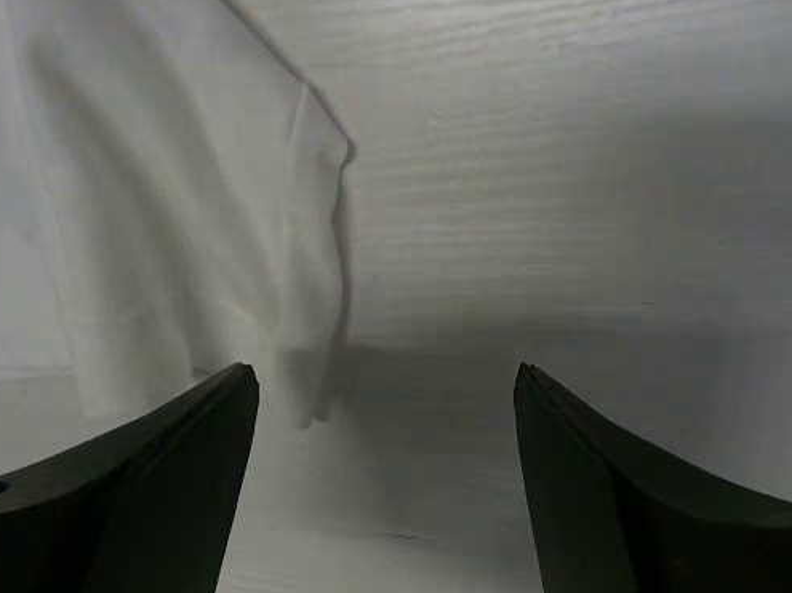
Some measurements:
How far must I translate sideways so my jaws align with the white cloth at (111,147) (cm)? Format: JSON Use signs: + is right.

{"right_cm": -7.6}

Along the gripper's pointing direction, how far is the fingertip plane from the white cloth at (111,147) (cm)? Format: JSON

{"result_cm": 5.9}

